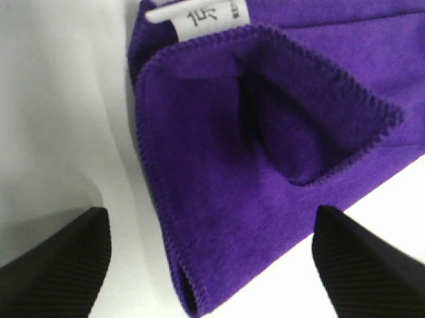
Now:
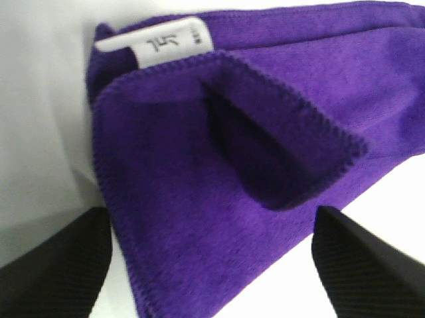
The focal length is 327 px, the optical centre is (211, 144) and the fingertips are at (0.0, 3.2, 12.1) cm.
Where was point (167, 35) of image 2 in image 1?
[206, 9]
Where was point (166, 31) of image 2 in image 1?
[207, 3]
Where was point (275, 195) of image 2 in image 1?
[306, 170]
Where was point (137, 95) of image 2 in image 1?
[177, 69]
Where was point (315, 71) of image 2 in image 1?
[344, 54]
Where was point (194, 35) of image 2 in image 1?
[232, 9]
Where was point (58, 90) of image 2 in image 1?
[102, 64]
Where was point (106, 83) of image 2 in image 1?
[148, 57]
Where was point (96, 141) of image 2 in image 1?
[139, 112]
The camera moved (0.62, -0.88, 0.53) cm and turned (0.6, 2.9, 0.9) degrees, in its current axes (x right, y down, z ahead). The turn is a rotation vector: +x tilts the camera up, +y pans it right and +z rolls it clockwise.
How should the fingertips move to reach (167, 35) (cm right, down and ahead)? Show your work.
Match in image 1: (206, 9)
Lens distortion: small
Without the rotation = (206, 9) rotated by (-0.6, -2.9, -0.9) degrees = (187, 13)
Shift in y = 13 - 35 = -22 px
Pixels from centre = 13 - 144 = -131 px
Depth = (focal length * move down - pixels from centre * move ahead) / shift = (327 * (-0.88) - (-131) * 0.53) / (-22) = (-287.76 - (-69.43)) / (-22) = -218.33 / (-22) = 9.9 cm
Right of the camera = (x - centre x) * depth / focal length = (167 - 211) * 9.9 / 327 = -1.3 cm
Down from the camera = (y - centre y) * depth / focal length = (35 - 144) * 9.9 / 327 = -3.3 cm
From the fingertips = (right, down, depth) - fingertips = (-1.3, -3.3, 9.9) - (0.0, 3.2, 12.1) = (-1.3, -6.5, -2.2) cm
Would closing now pinch that exact spot? no
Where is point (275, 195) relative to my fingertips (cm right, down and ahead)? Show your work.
Match in image 1: (306, 170)
Lens distortion: small
Without the rotation = (306, 170) rotated by (-0.6, -2.9, -0.9) degrees = (289, 172)
Shift in y = 172 - 195 = -23 px
Pixels from centre = 172 - 144 = 28 px
Depth = (focal length * move down - pixels from centre * move ahead) / shift = (327 * (-0.88) - 28 * 0.53) / (-23) = (-287.76 - 14.84) / (-23) = -302.6 / (-23) = 13.2 cm
Right of the camera = (x - centre x) * depth / focal length = (275 - 211) * 13.2 / 327 = 2.6 cm
Down from the camera = (y - centre y) * depth / focal length = (195 - 144) * 13.2 / 327 = 2.1 cm
From the fingertips = (right, down, depth) - fingertips = (2.6, 2.1, 13.2) - (0.0, 3.2, 12.1) = (2.6, -1.1, 1.1) cm
Would closing now pinch that exact spot? maybe
